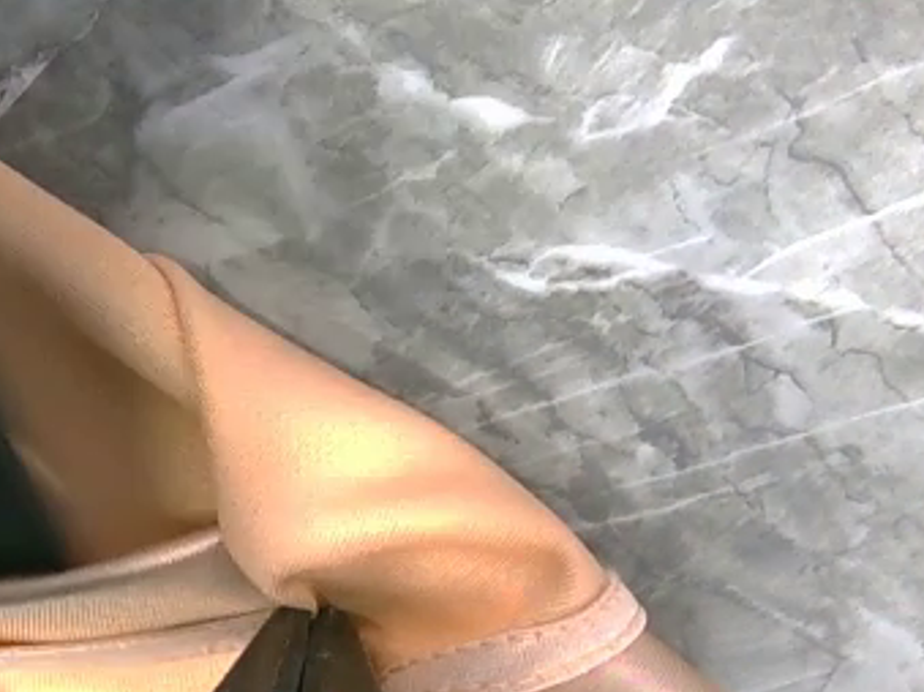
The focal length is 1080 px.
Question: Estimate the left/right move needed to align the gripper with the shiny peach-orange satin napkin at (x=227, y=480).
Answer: Just about 0.01m to the left.

